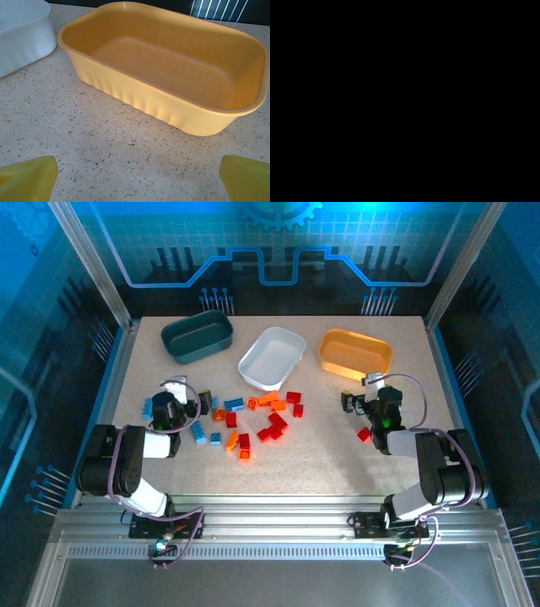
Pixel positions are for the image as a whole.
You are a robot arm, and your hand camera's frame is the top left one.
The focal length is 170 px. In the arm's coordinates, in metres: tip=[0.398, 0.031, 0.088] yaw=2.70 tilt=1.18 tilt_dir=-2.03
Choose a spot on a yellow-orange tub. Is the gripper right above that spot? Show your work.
Yellow-orange tub: pixel (168, 68)
Where the gripper would land: (134, 195)
Offset right in the picture ≈ 0.055 m
Offset up in the picture ≈ 0.180 m
Picture right, in the arm's axes = (cos(yaw), sin(yaw)) = (cos(2.70), sin(2.70)) = (-0.904, 0.427)
Picture up, in the arm's axes = (-sin(yaw), cos(yaw)) = (-0.427, -0.904)
Move = offset right × picture right + offset up × picture up = 0.055 × (-0.904, 0.427) + 0.180 × (-0.427, -0.904) = (-0.127, -0.139) m
Target = tip + move = (0.398, 0.031) + (-0.127, -0.139) = (0.271, -0.108) m
Length of the move = √((-0.127)² + (-0.139)²) = 0.188 m
Lined up (within 0.02 m)? 0.188 ≥ 0.02, so no
